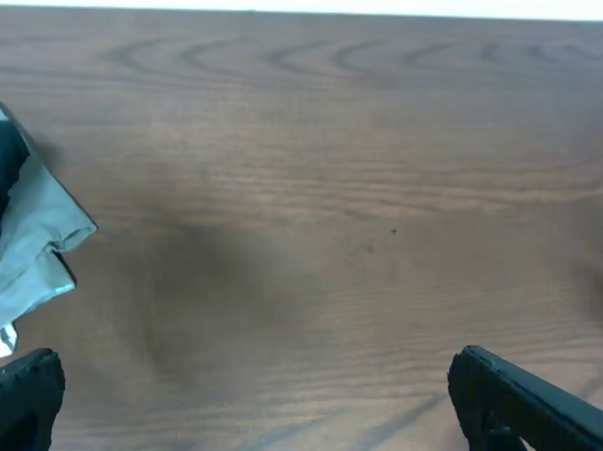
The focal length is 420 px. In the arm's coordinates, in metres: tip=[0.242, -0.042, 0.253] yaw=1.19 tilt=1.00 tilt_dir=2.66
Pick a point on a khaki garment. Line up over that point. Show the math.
Khaki garment: pixel (27, 248)
Spot straight below the gripper: (204, 437)
Offset right in the picture: about -0.158 m
Offset up in the picture: about 0.137 m
Picture right, in the arm's axes = (cos(yaw), sin(yaw)) = (cos(1.19), sin(1.19)) = (0.372, 0.928)
Picture up, in the arm's axes = (-sin(yaw), cos(yaw)) = (-0.928, 0.372)
Move = offset right * picture right + offset up * picture up = -0.158 * (0.372, 0.928) + 0.137 * (-0.928, 0.372) = (-0.186, -0.096) m
New position = tip + move = (0.242, -0.042) + (-0.186, -0.096) = (0.056, -0.138) m
Length of the move = sqrt((-0.186)^2 + (-0.096)^2) = 0.209 m
Lined up before moving (within 0.02 m)? 0.209 >= 0.02, so no
